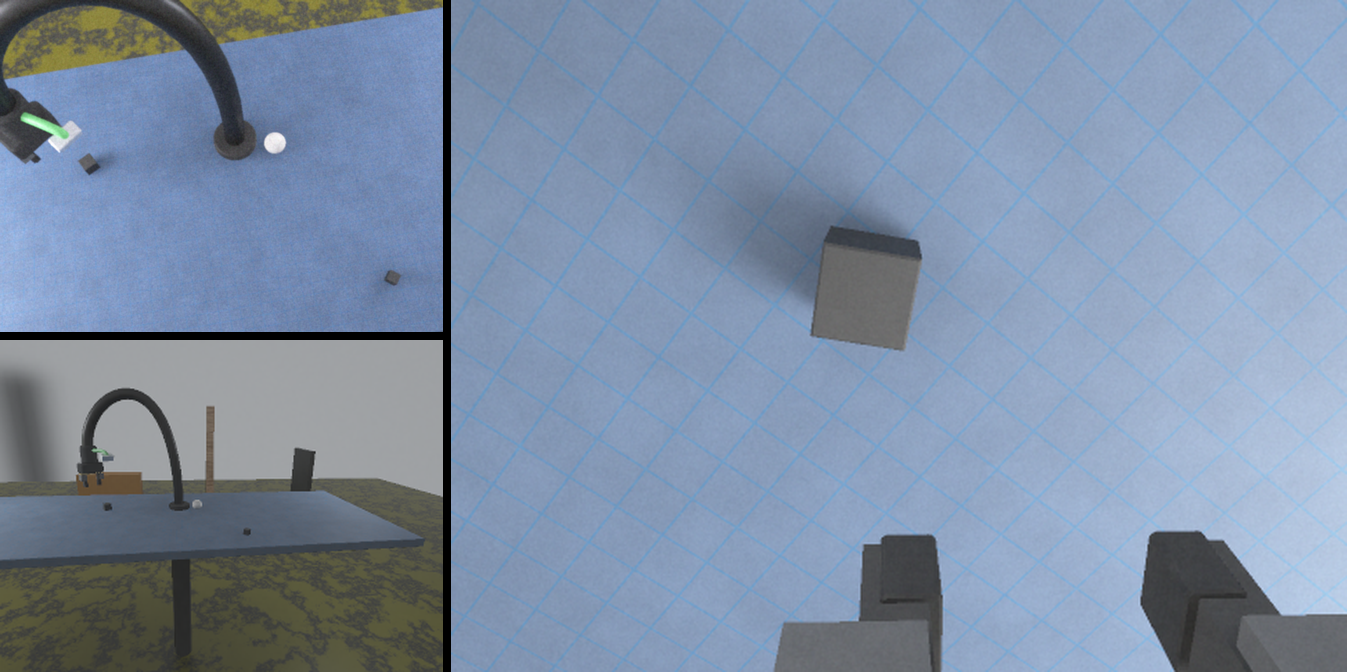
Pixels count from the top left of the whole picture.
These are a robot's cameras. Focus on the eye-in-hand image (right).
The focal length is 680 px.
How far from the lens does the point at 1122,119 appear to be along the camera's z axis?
207mm

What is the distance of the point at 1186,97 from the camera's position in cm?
20.5

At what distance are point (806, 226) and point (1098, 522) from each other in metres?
0.15

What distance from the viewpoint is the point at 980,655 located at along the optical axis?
27.3cm

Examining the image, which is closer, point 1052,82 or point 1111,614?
point 1052,82

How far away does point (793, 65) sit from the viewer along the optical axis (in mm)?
200

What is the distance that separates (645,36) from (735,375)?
108mm

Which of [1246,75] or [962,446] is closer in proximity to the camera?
[1246,75]

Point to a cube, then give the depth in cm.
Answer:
(867, 288), 19.3 cm

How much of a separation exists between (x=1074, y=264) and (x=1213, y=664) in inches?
5.31

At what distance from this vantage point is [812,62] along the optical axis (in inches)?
7.88

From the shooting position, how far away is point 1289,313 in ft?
0.75

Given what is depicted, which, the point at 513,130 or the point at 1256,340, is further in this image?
the point at 1256,340

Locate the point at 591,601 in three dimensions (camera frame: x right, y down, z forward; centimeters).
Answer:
(-11.9, 10.2, 26.2)

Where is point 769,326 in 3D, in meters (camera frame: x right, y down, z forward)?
(-0.043, -0.003, 0.227)

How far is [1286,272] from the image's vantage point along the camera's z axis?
8.78 inches

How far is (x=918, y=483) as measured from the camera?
0.25m

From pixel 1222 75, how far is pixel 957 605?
0.21m
